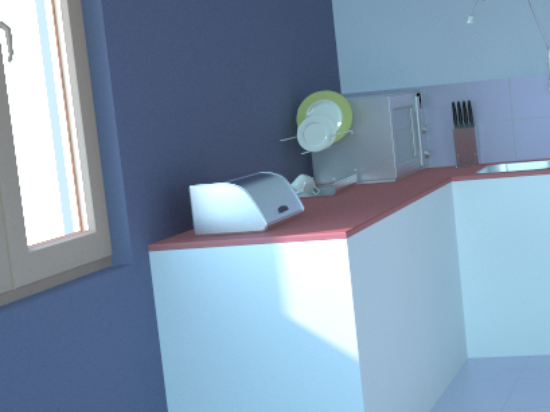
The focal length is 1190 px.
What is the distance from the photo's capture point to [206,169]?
13.0 feet

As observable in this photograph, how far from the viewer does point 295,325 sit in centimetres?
341

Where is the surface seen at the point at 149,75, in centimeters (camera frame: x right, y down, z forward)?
(-37, -39, 362)

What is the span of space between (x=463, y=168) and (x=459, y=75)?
0.45 m

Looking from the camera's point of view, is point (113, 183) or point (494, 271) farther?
point (494, 271)

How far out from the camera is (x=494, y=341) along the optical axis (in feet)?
15.7

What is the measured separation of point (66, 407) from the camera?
305 cm

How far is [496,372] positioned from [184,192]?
1.52 m

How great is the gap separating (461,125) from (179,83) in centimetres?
183

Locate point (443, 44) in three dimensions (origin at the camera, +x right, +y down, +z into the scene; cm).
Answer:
(75, -73, 531)

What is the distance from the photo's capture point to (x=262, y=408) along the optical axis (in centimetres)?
348

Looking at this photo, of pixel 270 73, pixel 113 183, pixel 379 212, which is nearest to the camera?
pixel 113 183

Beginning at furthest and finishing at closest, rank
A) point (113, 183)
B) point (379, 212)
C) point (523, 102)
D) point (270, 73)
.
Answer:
point (523, 102) → point (270, 73) → point (379, 212) → point (113, 183)

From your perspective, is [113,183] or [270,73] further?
[270,73]

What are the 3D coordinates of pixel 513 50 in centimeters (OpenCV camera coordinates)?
(105, -69, 521)

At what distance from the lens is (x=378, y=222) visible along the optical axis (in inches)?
144

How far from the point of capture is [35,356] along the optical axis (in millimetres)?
2930

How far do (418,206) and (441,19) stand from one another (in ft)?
4.63

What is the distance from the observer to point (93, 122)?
3368mm

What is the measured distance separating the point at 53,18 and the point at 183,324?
94 cm

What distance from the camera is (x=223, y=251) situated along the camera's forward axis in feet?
11.3

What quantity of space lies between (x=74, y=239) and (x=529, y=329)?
7.21 feet
